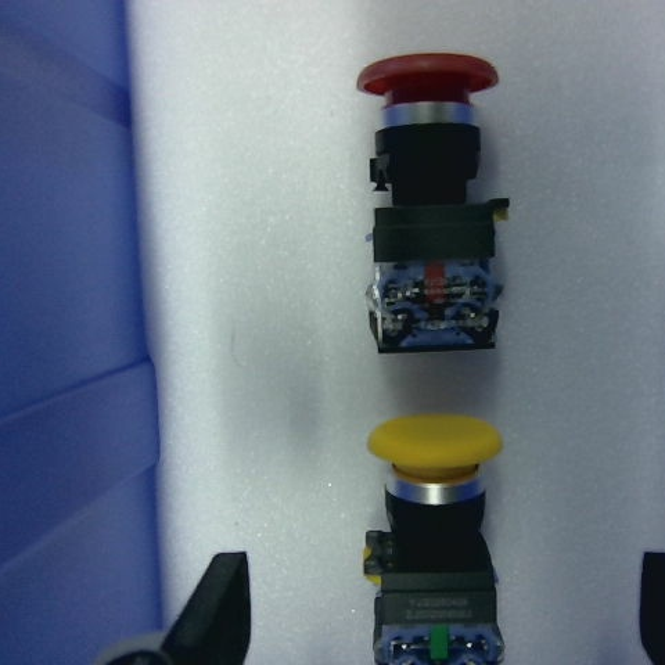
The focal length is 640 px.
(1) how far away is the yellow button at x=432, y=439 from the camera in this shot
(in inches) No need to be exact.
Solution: 7in
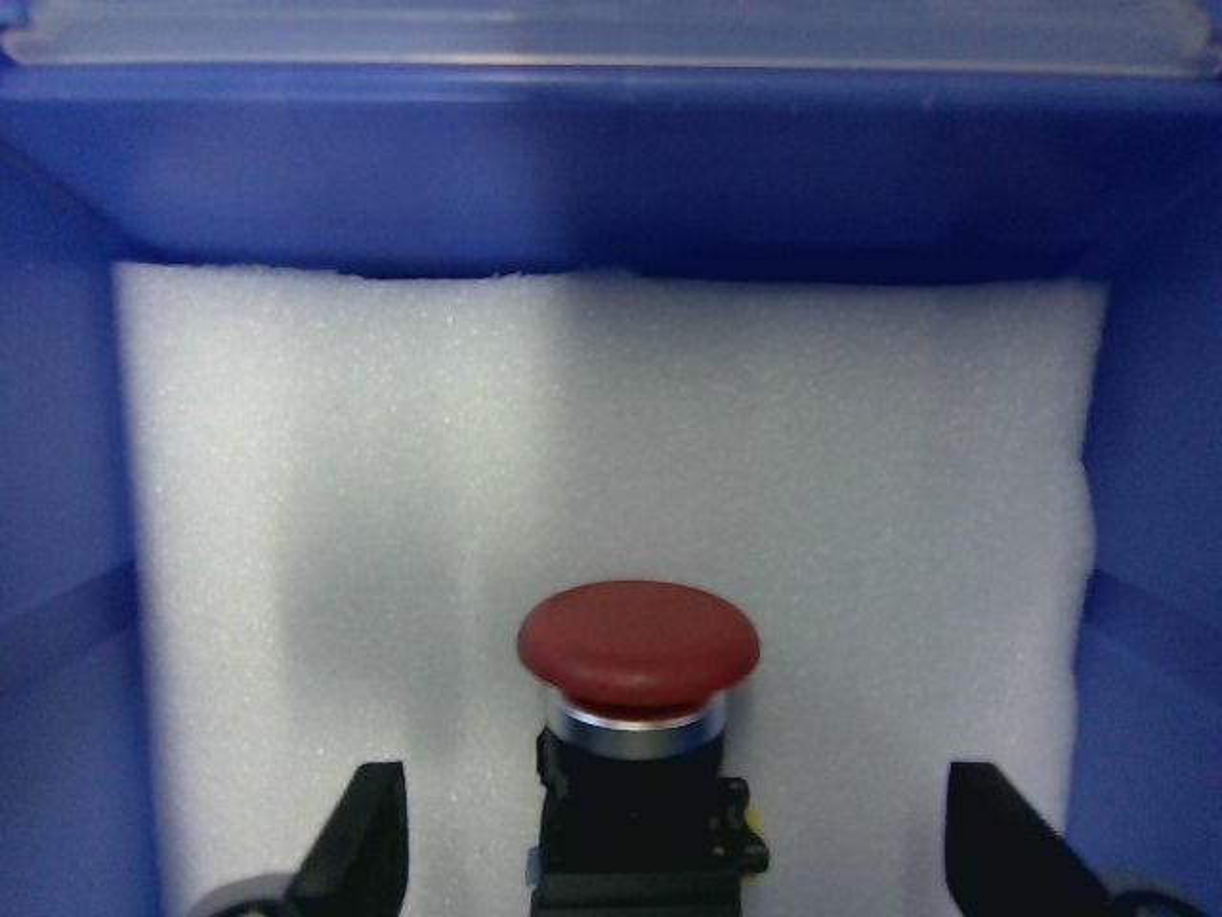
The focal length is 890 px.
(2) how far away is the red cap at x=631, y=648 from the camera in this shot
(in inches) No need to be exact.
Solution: 5in
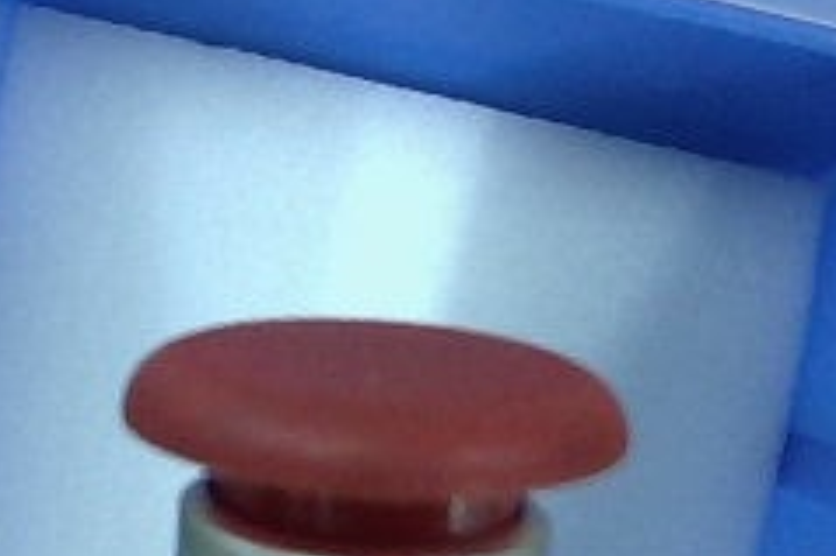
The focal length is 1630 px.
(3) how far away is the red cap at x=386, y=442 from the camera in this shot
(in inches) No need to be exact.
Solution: 5in
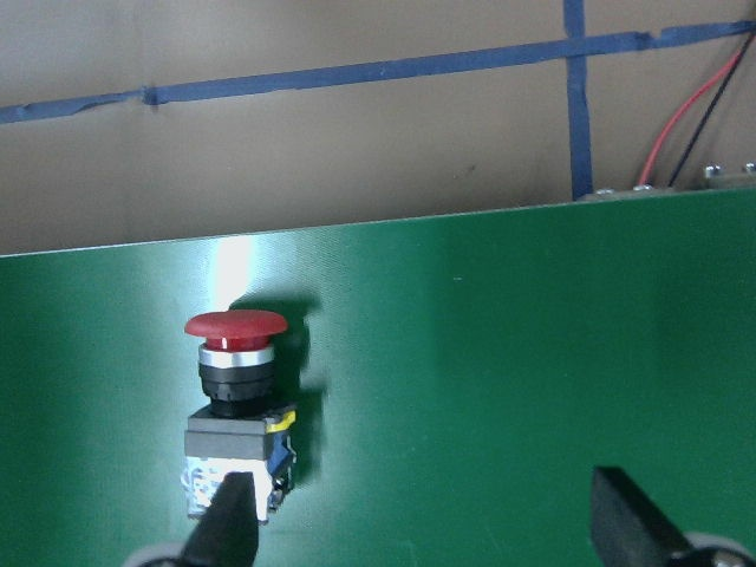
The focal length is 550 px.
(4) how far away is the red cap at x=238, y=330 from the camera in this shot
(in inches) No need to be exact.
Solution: 8in
